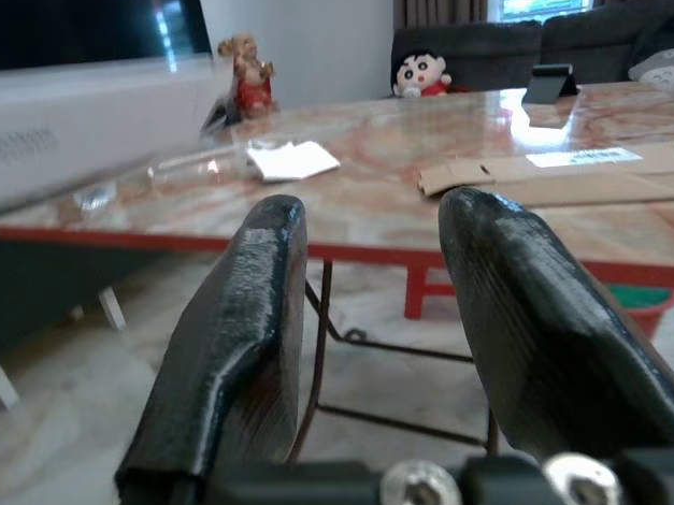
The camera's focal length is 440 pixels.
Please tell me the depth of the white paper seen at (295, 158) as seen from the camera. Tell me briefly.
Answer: Close to 54.5 centimeters.
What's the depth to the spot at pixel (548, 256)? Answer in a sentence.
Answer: I'd estimate 6.3 centimeters.
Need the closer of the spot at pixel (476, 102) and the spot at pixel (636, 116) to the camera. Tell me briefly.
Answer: The spot at pixel (636, 116), by the look of it.
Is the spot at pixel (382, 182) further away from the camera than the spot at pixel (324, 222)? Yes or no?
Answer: yes
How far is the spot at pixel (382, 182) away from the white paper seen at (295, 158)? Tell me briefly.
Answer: Just about 14.6 centimeters.
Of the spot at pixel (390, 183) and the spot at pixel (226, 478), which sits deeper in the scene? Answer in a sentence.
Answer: The more distant is the spot at pixel (390, 183).
